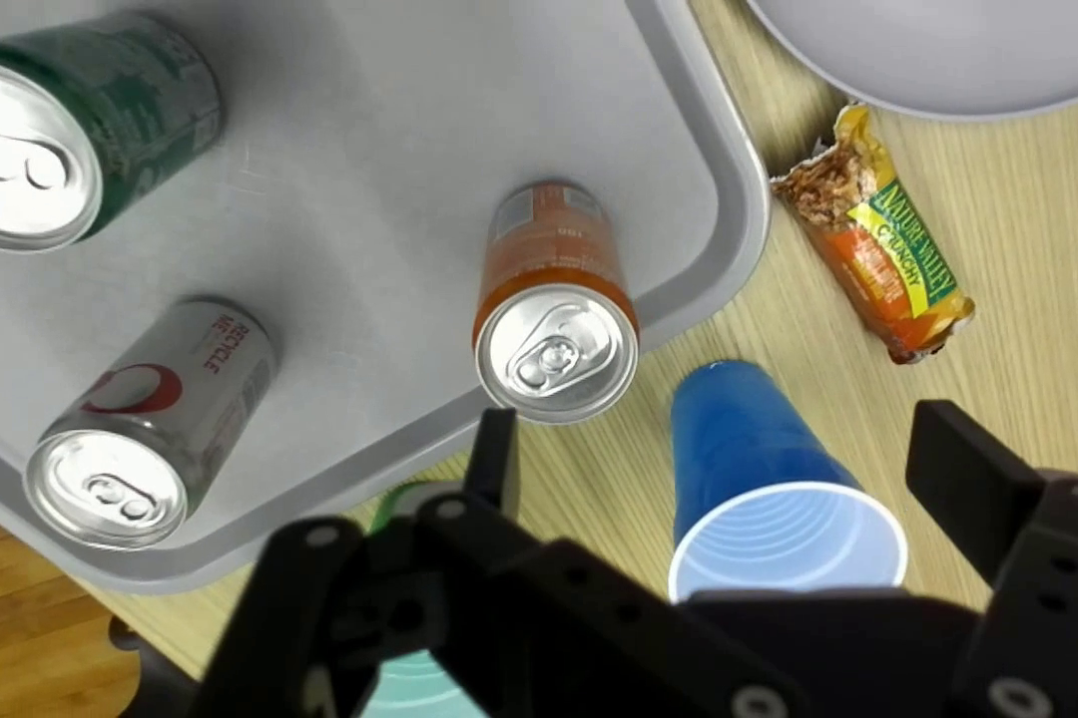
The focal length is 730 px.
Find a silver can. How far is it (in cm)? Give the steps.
Pixel: (157, 419)
Edge pixels: (59, 533), (264, 328)
Size in pixels = √((264 - 59)² + (533 - 328)²) = 290 px
Physical size ≈ 11.3 cm
Depth = focal length · physical size / size in pixels = 730 · 11.3 / 290 = 28.4 cm
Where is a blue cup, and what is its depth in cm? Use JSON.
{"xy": [746, 450], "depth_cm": 29.6}
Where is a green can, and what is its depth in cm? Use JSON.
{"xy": [63, 141], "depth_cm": 19.9}
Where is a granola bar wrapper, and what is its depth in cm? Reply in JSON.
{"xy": [880, 239], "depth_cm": 31.5}
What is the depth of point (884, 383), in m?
0.386
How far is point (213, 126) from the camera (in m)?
0.282
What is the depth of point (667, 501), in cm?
41.8
